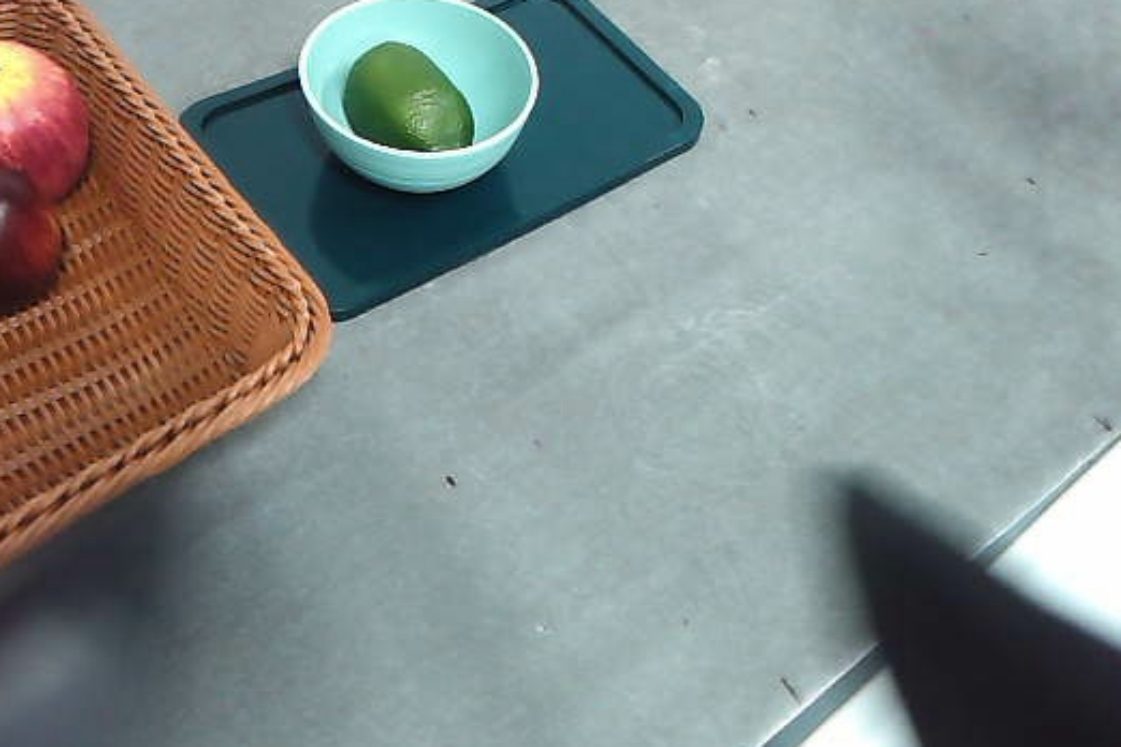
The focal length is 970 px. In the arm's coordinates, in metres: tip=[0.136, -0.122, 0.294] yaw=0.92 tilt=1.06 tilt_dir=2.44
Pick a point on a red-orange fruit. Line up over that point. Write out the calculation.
Red-orange fruit: at (5, 119)
Going straight down, the gripper lands: below the picture
Gap right in the picture ≈ -0.206 m
Gap up in the picture ≈ 0.268 m
Picture right, in the arm's axes = (cos(yaw), sin(yaw)) = (cos(0.92), sin(0.92)) = (0.606, 0.796)
Picture up, in the arm's axes = (-sin(yaw), cos(yaw)) = (-0.796, 0.606)
Move = gap right × picture right + gap up × picture up = -0.206 × (0.606, 0.796) + 0.268 × (-0.796, 0.606) = (-0.338, -0.002) m
Target = tip + move = (0.136, -0.122) + (-0.338, -0.002) = (-0.202, -0.124) m
Length of the move = √((-0.338)² + (-0.002)²) = 0.338 m
Lined up to begin with (within 0.02 m)? 0.338 ≥ 0.02, so no
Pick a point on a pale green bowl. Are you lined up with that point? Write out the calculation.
Pale green bowl: at (484, 63)
Going straight down, the gripper lands: below the picture
Gap right in the picture ≈ 0.004 m
Gap up in the picture ≈ 0.366 m
Picture right, in the arm's axes = (cos(yaw), sin(yaw)) = (cos(0.92), sin(0.92)) = (0.606, 0.796)
Picture up, in the arm's axes = (-sin(yaw), cos(yaw)) = (-0.796, 0.606)
Move = gap right × picture right + gap up × picture up = 0.004 × (0.606, 0.796) + 0.366 × (-0.796, 0.606) = (-0.289, 0.225) m
Target = tip + move = (0.136, -0.122) + (-0.289, 0.225) = (-0.153, 0.103) m
Length of the move = √((-0.289)² + 0.225²) = 0.366 m
Lined up (within 0.02 m)? 0.366 ≥ 0.02, so no
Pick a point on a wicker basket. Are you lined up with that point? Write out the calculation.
Wicker basket: at (127, 325)
Going straight down, the gripper lands: below the picture
Gap right in the picture ≈ -0.154 m
Gap up in the picture ≈ 0.208 m
Picture right, in the arm's axes = (cos(yaw), sin(yaw)) = (cos(0.92), sin(0.92)) = (0.606, 0.796)
Picture up, in the arm's axes = (-sin(yaw), cos(yaw)) = (-0.796, 0.606)
Move = gap right × picture right + gap up × picture up = -0.154 × (0.606, 0.796) + 0.208 × (-0.796, 0.606) = (-0.259, 0.003) m
Target = tip + move = (0.136, -0.122) + (-0.259, 0.003) = (-0.123, -0.119) m
Length of the move = √((-0.259)² + 0.003²) = 0.259 m
Lined up (within 0.02 m)? 0.259 ≥ 0.02, so no
